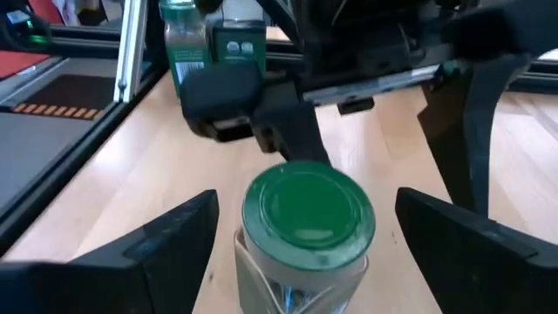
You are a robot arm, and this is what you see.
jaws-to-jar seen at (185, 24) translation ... left 0.104 metres; up 0.080 metres; forward 0.212 metres
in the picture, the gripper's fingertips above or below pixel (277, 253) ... above
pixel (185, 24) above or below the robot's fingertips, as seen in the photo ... above
